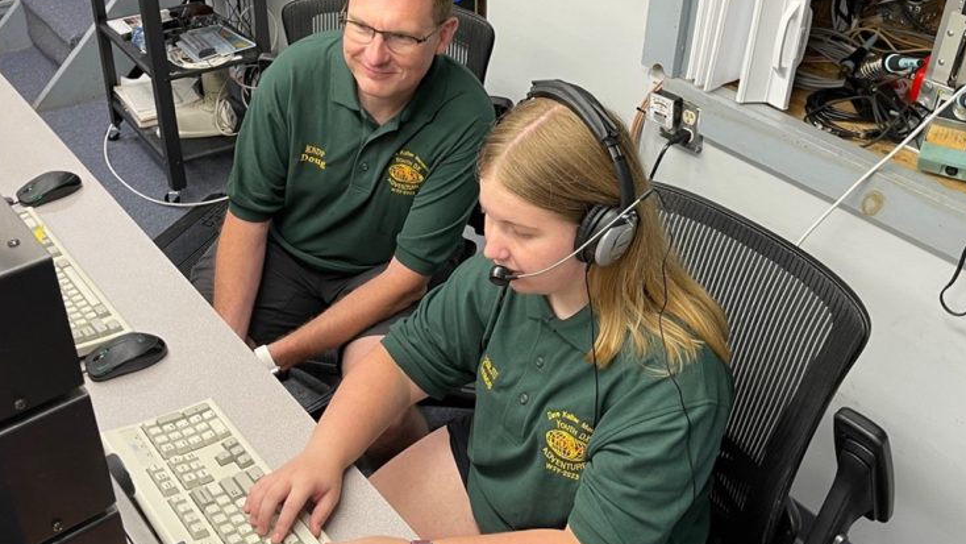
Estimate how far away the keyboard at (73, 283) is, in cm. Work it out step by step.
Opposite edges: (17, 204), (94, 349)
True size ~ 23.1 cm
Size in pixels = sqrt((94 - 17)**2 + (349 - 204)**2) = 164 px
Focal length ~ 960 px
Depth = focal length * true size / size in pixels = 960 * 23.1 / 164 = 135.2 cm
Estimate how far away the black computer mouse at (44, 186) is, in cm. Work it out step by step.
Opposite edges: (15, 198), (80, 176)
True size ~ 11.5 cm
Size in pixels = sqrt((80 - 15)**2 + (198 - 176)**2) = 69 px
Depth = focal length * true size / size in pixels = 960 * 11.5 / 69 = 160.0 cm
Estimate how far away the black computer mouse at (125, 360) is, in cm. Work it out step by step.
Opposite edges: (83, 366), (165, 342)
True size ~ 11.4 cm
Size in pixels = sqrt((165 - 83)**2 + (366 - 342)**2) = 85 px
Depth = focal length * true size / size in pixels = 960 * 11.4 / 85 = 128.8 cm
